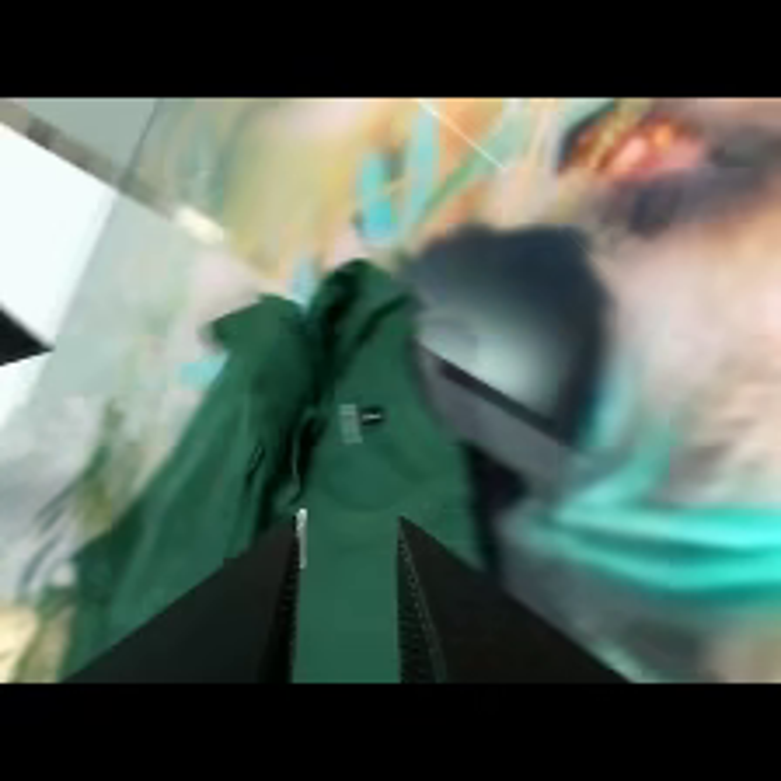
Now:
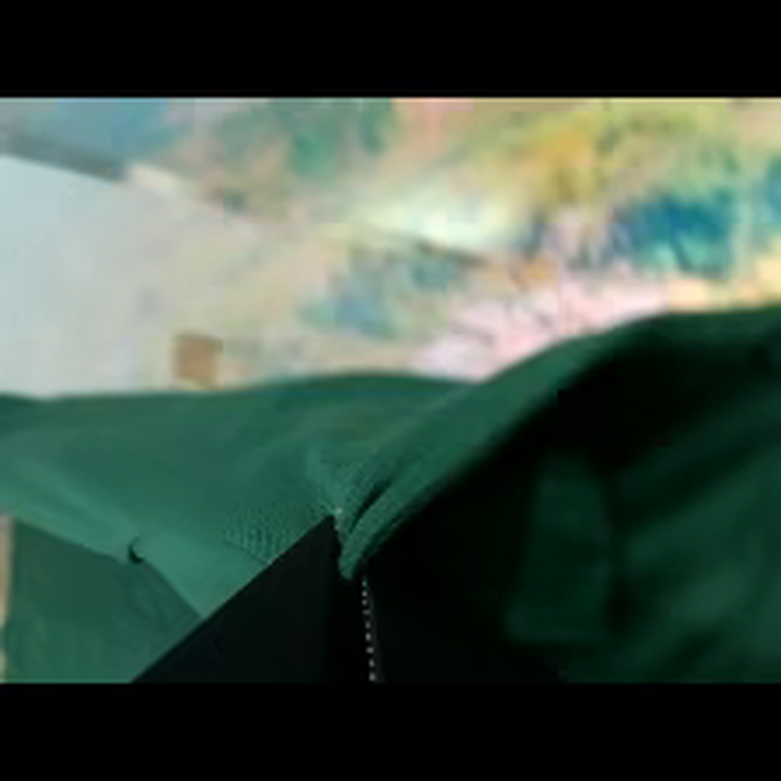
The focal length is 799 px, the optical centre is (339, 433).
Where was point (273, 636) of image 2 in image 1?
on the gripper
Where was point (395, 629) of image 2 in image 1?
on the gripper
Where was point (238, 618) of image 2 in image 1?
on the gripper
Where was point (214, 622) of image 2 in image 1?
on the gripper
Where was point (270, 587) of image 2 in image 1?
on the gripper
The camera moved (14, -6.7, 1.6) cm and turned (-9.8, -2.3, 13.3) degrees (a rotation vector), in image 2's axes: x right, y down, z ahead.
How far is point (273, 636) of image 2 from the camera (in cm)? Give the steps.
In image 1: it moves with the camera, so can't triangulate
Estimated depth ≈ 11.1 cm
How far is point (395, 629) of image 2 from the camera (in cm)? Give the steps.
In image 1: it moves with the camera, so can't triangulate
Estimated depth ≈ 11.5 cm
